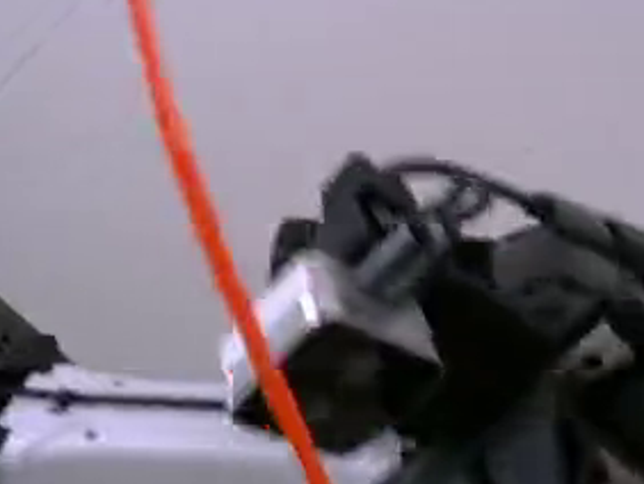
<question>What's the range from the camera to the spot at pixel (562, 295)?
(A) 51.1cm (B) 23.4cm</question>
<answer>(B)</answer>
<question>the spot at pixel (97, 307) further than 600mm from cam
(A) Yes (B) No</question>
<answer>(A)</answer>
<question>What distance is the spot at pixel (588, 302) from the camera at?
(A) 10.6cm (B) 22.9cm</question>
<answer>(B)</answer>
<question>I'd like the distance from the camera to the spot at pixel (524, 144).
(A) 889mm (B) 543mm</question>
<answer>(A)</answer>
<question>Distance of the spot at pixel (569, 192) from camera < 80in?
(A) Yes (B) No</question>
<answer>(A)</answer>
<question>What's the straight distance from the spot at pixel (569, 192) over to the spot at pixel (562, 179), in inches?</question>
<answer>0.6in</answer>
